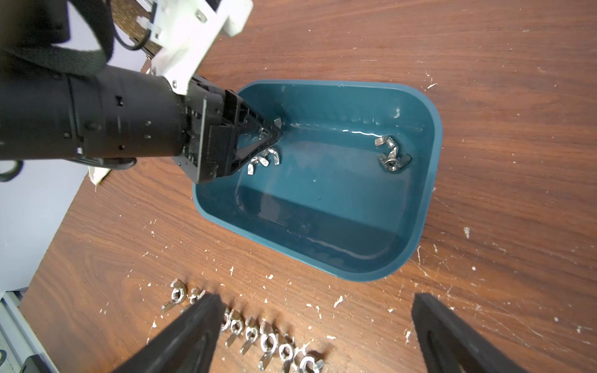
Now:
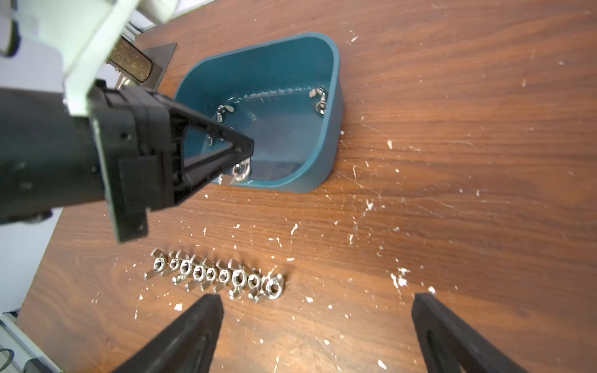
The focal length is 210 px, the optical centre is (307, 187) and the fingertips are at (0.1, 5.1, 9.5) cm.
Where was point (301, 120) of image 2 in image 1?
[364, 173]
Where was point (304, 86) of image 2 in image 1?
[369, 131]
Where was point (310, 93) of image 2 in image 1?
[376, 141]
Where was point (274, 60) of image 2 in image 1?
[344, 100]
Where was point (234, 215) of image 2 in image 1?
[268, 262]
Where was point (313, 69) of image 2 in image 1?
[389, 119]
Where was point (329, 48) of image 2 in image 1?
[427, 111]
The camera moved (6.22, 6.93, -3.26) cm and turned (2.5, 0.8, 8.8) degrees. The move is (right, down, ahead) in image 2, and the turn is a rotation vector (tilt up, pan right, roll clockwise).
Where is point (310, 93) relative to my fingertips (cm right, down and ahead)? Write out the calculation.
Same point in image 1: (376, 141)
Lens distortion: small
With the camera's turn undone = (376, 141) rotated by (-2.5, -0.8, -8.8) degrees = (365, 141)
Shift in x = 365 - 310 = 55 px
Pixels from centre = 365 - 307 = 58 px
Depth = (focal length * move right - pixels from centre * move ahead) / shift = (210 * 6.22 - 58 * (-3.26)) / 55 = (1306.2 - (-189.08)) / 55 = 1495.28 / 55 = 27.2 cm
Right of the camera ≈ 0.4 cm
Down from the camera ≈ -11.4 cm
From the fingertips = (right, down, depth) - fingertips = (0.4, -11.4, 27.2) - (0.1, 5.1, 9.5) = (0.3, -16.5, 17.7) cm
Would the fingertips close on that exact spot? no
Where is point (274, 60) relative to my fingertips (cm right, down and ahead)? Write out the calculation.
Same point in image 1: (344, 100)
Lens distortion: small
With the camera's turn undone = (344, 100) rotated by (-2.5, -0.8, -8.8) degrees = (328, 106)
Shift in x = 328 - 274 = 54 px
Pixels from centre = 328 - 307 = 21 px
Depth = (focal length * move right - pixels from centre * move ahead) / shift = (210 * 6.22 - 21 * (-3.26)) / 54 = (1306.2 - (-68.46)) / 54 = 1374.66 / 54 = 25.5 cm
Right of the camera ≈ -4.0 cm
Down from the camera ≈ -14.4 cm
From the fingertips = (right, down, depth) - fingertips = (-4.0, -14.4, 25.5) - (0.1, 5.1, 9.5) = (-4.1, -19.5, 16.0) cm
Would the fingertips close on that exact spot? no
